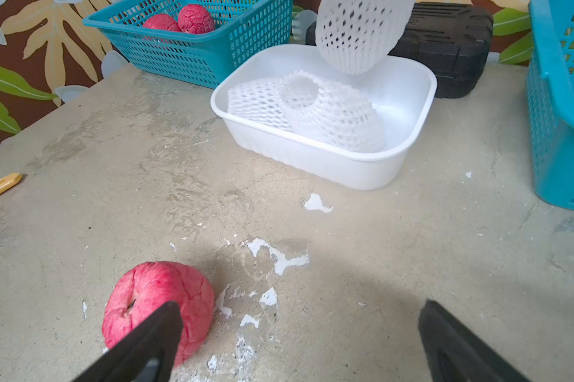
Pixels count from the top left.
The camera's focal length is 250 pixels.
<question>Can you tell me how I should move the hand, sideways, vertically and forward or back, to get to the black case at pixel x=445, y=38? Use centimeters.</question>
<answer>17.8 cm to the right / 8.7 cm up / 28.4 cm forward</answer>
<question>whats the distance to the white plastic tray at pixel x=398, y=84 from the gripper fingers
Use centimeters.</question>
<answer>29.2 cm</answer>
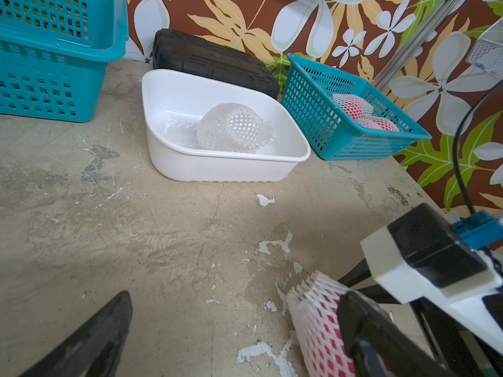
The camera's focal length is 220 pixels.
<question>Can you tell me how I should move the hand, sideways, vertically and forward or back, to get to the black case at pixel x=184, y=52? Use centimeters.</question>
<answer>9.0 cm to the left / 10.8 cm up / 36.1 cm forward</answer>
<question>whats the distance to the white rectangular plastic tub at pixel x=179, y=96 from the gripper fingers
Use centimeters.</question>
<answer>31.6 cm</answer>
